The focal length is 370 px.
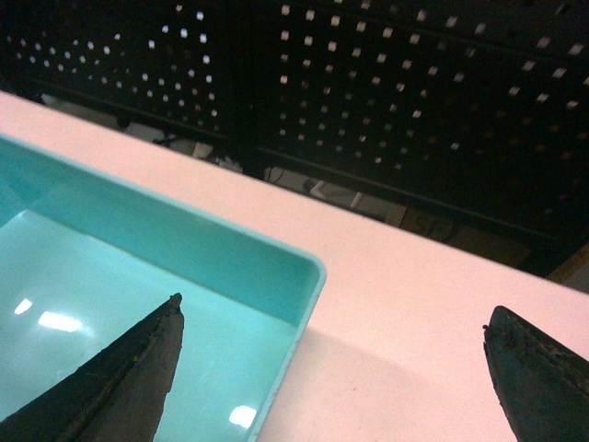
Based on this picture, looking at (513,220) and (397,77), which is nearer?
(397,77)

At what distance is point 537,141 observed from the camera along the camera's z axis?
0.545 meters

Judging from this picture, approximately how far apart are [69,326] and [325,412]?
0.218 meters

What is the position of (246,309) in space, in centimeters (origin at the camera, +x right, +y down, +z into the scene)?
(-4.6, 6.9, 31.6)

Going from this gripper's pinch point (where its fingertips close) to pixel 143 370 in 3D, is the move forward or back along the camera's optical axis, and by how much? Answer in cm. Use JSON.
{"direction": "back", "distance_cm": 2.3}

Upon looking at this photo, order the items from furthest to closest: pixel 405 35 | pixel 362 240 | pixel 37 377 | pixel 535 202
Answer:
pixel 535 202, pixel 405 35, pixel 362 240, pixel 37 377

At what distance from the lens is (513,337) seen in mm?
87

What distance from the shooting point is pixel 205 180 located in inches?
16.23

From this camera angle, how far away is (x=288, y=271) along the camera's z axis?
250 mm

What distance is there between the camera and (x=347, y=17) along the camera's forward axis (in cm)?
51.3

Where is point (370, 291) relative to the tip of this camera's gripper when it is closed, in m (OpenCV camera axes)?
(0.055, 0.035, 0.238)

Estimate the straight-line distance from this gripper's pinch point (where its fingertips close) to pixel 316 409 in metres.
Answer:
0.211

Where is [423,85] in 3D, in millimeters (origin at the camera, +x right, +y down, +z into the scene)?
(182, -211, 543)

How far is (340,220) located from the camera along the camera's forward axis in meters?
0.386

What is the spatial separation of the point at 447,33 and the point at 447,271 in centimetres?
32.6

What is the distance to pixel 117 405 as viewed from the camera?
70 mm

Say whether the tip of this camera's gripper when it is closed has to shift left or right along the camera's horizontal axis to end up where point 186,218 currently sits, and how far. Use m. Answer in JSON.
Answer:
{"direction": "left", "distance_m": 0.086}

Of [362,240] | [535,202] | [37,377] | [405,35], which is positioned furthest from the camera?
[535,202]

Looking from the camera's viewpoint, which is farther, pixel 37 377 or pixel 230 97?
pixel 230 97

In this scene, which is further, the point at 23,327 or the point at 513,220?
the point at 513,220

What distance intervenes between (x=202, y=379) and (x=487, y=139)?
52.7 cm

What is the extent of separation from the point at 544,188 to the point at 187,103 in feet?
2.173

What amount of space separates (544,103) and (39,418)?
0.615m

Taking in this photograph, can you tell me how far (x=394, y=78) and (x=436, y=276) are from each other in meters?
0.336

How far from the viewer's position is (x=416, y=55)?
517 millimetres

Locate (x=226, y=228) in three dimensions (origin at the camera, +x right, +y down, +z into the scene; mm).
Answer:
(-47, 0, 240)

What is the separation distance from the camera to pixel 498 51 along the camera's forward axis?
1.564ft
